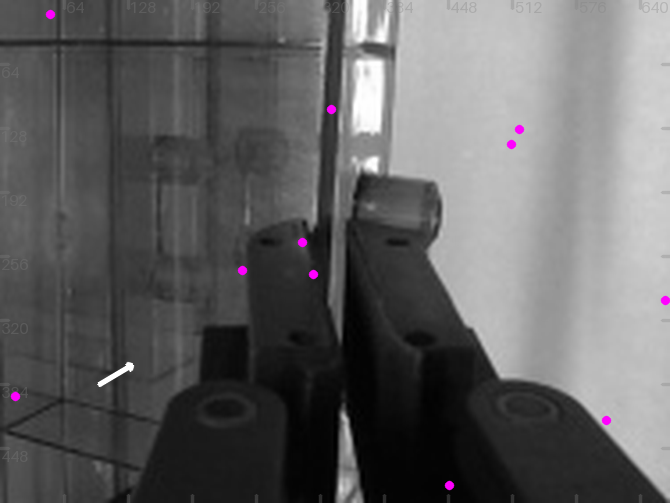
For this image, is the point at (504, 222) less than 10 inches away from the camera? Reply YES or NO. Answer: YES
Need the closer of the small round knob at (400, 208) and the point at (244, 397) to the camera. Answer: the point at (244, 397)
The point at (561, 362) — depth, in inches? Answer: ~8.1 inches
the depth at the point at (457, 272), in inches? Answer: ~8.3 inches
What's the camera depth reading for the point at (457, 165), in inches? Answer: ~8.1 inches
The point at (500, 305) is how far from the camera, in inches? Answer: ~8.2 inches
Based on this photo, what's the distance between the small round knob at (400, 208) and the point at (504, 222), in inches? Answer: ~3.9 inches
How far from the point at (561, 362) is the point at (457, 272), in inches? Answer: ~1.4 inches
